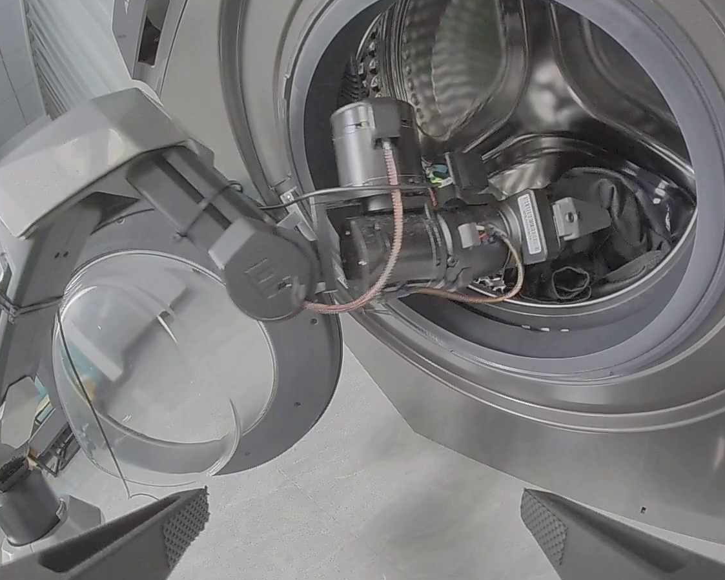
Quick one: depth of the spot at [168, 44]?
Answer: 0.255 m
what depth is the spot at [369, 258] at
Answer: 0.203 m
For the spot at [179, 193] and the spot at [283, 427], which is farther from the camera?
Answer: the spot at [283, 427]
